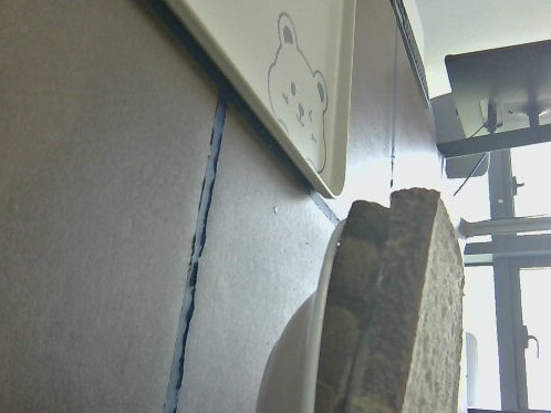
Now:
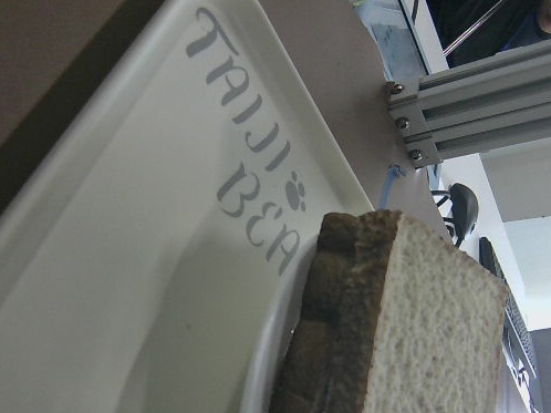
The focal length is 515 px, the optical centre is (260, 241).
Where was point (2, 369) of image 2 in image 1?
out of view
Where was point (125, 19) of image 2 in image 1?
out of view
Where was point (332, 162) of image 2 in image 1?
out of view
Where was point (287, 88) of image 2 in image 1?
out of view
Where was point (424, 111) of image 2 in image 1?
out of view
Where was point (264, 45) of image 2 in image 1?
out of view
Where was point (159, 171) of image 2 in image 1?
out of view
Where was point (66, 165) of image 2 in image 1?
out of view
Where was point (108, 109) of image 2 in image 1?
out of view
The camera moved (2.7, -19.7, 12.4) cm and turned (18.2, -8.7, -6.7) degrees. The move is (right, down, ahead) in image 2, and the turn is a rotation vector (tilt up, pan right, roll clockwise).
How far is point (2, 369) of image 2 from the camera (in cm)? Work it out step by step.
Match in image 1: out of view, so can't triangulate
Estimated depth ~ 12.3 cm
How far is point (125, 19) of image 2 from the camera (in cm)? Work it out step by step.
Match in image 1: out of view, so can't triangulate
Estimated depth ~ 17.1 cm
